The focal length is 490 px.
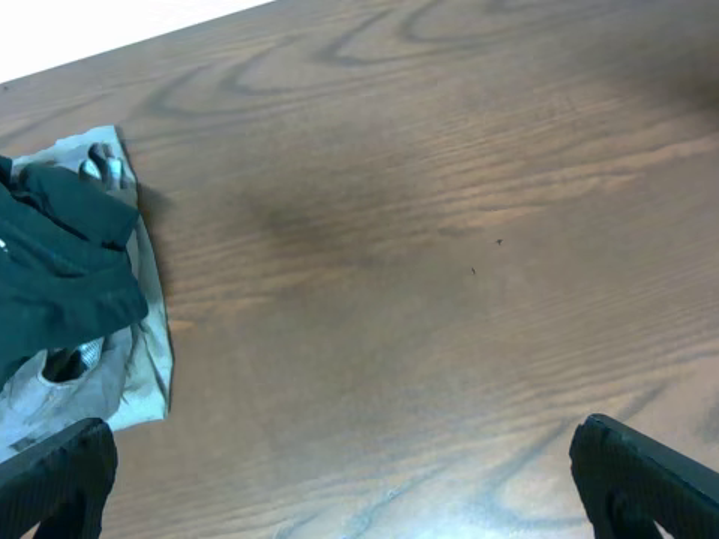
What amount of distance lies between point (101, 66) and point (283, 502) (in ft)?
1.652

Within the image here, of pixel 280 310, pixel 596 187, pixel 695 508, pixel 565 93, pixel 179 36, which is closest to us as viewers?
pixel 695 508

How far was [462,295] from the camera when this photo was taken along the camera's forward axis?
1.441ft

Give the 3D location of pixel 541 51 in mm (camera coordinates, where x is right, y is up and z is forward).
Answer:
(194, 234, 525)

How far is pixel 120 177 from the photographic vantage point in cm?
46.7

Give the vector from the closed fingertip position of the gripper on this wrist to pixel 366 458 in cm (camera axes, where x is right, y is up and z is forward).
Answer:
(0.9, -12.1, 30.2)

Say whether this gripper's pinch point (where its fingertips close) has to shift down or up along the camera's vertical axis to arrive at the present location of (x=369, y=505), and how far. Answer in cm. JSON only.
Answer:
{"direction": "down", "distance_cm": 15.4}

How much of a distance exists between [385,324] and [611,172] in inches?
10.43

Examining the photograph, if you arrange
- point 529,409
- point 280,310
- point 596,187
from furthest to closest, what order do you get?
1. point 596,187
2. point 280,310
3. point 529,409

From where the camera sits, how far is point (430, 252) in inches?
17.88

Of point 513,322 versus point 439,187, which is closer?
point 513,322

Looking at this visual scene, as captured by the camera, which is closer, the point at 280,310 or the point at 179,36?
the point at 280,310

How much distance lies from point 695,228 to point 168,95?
1.789 ft

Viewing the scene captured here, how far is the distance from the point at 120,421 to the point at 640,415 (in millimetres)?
425

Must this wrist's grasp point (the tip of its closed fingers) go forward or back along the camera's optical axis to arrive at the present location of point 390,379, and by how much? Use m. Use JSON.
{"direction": "forward", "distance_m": 0.322}

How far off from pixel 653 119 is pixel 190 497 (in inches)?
21.92

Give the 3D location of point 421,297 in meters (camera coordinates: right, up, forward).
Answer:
(0.055, -0.025, 0.440)

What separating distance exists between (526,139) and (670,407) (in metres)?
0.273

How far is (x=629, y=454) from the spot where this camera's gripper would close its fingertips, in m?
0.050

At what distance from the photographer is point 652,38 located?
1.723 feet

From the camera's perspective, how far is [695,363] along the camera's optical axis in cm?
41.3

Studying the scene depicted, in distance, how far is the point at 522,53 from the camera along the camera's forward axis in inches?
20.66

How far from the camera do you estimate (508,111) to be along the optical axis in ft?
1.644

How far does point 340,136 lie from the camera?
499 millimetres

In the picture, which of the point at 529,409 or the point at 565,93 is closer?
the point at 529,409

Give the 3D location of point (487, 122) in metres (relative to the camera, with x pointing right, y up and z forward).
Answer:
(0.130, 0.150, 0.498)

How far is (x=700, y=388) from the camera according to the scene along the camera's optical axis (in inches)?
15.98
